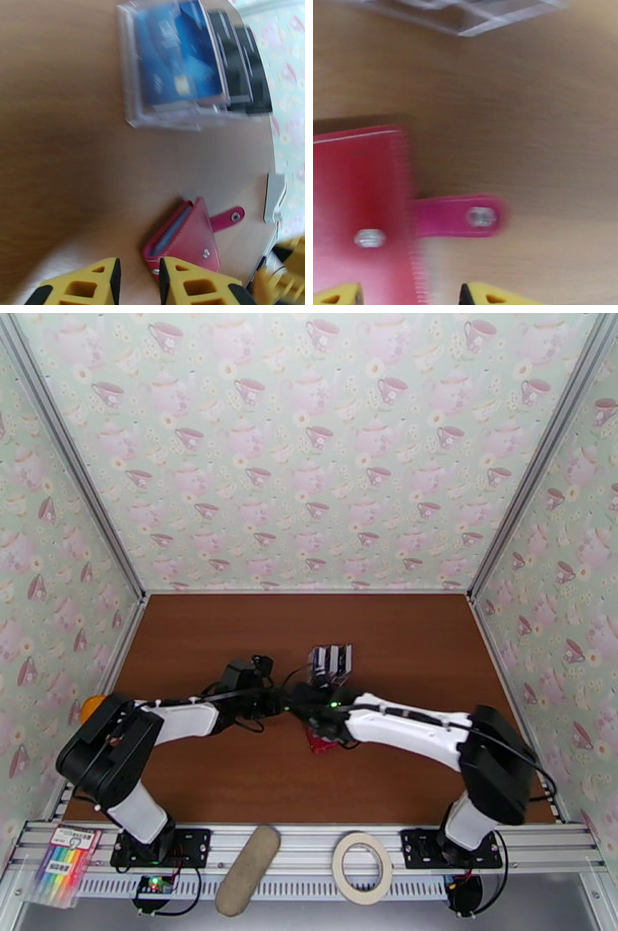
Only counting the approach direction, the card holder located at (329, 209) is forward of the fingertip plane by 5.6 centimetres.
